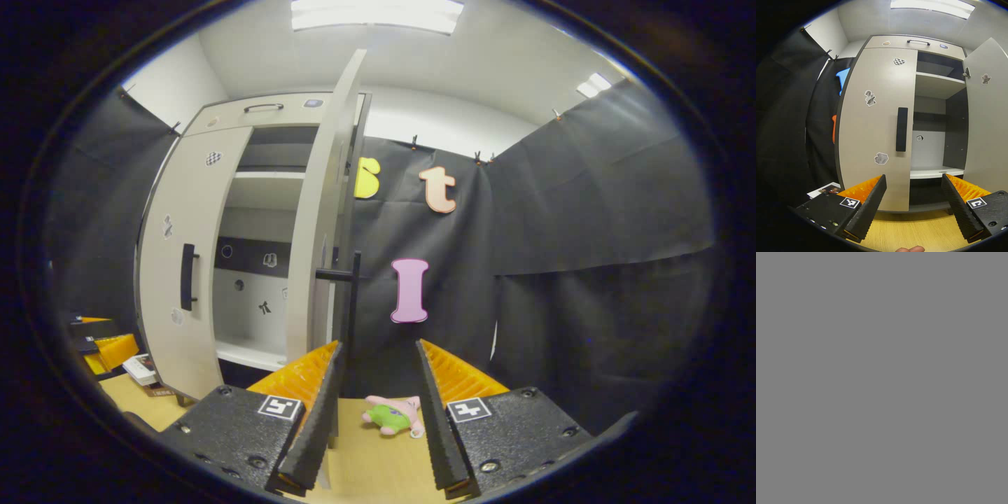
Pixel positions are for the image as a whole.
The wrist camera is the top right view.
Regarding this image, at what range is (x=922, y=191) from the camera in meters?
0.60

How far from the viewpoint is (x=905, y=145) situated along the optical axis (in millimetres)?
316

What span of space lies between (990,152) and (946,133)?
1.374ft

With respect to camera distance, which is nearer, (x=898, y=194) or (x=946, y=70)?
(x=898, y=194)

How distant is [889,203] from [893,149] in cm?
25.4

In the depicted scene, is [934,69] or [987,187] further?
[934,69]

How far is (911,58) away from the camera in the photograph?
36.7cm

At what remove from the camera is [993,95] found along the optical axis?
0.625ft

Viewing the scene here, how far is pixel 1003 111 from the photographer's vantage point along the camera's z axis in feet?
0.51

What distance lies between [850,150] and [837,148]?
5.3 cm

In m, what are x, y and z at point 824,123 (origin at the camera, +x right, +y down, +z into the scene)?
(-0.471, -0.022, 0.816)

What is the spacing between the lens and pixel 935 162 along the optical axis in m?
0.64

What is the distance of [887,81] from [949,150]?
52.8 centimetres

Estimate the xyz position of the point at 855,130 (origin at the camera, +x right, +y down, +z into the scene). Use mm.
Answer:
(-89, 16, 366)

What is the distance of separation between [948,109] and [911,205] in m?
0.69

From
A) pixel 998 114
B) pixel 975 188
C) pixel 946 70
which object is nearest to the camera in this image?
pixel 975 188

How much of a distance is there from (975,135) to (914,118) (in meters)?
0.40

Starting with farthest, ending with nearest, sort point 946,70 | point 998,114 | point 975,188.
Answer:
point 946,70 > point 998,114 > point 975,188

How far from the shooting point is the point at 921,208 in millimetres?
416

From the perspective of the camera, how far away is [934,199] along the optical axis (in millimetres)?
482

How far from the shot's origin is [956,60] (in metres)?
0.36

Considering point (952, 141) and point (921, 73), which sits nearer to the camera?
point (921, 73)

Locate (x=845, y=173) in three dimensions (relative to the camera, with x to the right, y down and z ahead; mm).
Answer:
(-143, 187, 360)
